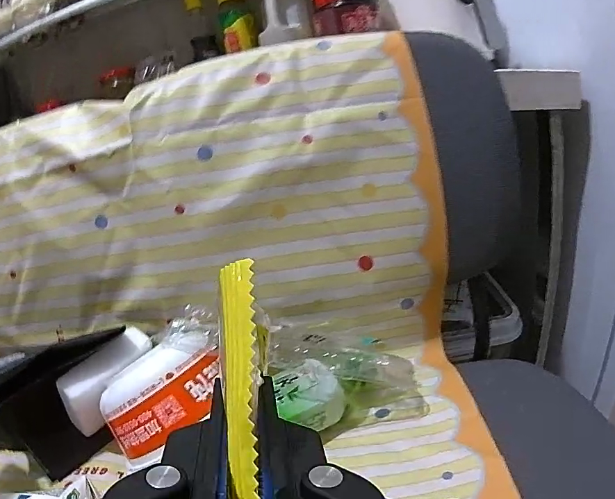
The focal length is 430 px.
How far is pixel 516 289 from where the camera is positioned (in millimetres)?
712

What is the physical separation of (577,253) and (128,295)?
26.07 inches

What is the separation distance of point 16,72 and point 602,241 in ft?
3.96

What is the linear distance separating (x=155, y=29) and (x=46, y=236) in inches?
22.82

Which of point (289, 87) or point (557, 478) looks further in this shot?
point (289, 87)

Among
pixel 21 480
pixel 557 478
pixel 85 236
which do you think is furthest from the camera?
pixel 85 236

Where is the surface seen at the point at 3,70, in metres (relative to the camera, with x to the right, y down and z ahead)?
(-0.696, -0.453, 0.765)

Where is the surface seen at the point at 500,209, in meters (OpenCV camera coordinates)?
(0.205, -0.044, 0.420)

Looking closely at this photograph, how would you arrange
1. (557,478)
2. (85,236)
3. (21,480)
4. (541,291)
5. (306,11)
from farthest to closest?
(306,11)
(541,291)
(85,236)
(21,480)
(557,478)

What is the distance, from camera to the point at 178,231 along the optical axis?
41.5cm

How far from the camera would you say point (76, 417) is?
333mm

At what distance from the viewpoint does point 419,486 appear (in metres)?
0.29

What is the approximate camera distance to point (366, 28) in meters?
0.59

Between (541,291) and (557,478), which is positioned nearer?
(557,478)

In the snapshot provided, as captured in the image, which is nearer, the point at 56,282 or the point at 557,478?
the point at 557,478

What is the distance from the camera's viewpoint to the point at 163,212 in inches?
16.23

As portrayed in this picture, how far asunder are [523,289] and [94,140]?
0.69 meters

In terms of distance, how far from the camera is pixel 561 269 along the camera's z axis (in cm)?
65.3

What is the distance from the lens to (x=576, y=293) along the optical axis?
614 millimetres

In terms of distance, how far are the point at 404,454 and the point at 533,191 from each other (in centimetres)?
47.1

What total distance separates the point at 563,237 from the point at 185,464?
2.403ft

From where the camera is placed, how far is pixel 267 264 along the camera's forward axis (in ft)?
1.39

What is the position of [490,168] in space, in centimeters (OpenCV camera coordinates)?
(19.2, -8.5, 41.3)
